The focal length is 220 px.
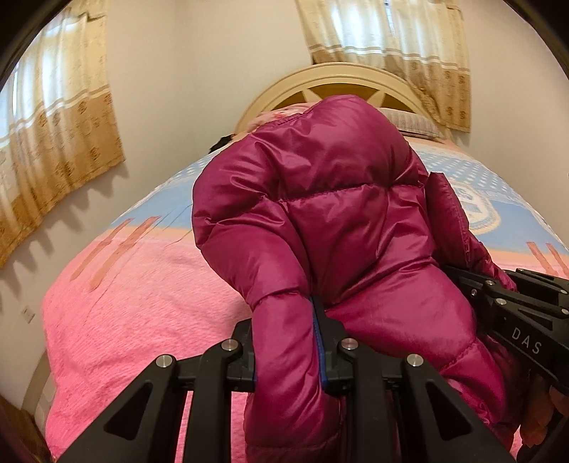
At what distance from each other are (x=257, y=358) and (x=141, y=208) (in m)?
0.689

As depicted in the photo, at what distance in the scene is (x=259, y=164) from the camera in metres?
0.119

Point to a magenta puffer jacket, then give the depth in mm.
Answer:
(330, 213), 122 mm

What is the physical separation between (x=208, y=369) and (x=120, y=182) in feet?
5.397

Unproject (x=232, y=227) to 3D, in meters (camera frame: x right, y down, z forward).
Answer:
(-0.029, -0.009, 0.115)

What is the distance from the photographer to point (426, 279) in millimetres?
124

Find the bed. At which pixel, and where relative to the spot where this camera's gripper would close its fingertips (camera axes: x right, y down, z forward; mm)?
(142, 303), offset (-219, 55, 147)

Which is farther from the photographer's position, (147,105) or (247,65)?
(247,65)

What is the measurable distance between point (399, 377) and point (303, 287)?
0.058m

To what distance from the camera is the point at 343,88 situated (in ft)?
4.278

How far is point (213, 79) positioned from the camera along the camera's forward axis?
149.5 centimetres

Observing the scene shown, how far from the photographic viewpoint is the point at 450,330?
3.99 inches

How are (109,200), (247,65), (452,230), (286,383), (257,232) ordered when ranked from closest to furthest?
(286,383) < (257,232) < (452,230) < (109,200) < (247,65)

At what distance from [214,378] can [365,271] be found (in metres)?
0.104

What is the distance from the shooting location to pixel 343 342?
7.3cm

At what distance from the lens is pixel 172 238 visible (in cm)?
41.3

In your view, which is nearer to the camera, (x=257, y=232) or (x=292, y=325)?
(x=292, y=325)

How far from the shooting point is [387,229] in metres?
0.131

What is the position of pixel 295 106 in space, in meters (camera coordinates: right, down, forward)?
(0.071, -1.019, 1.399)
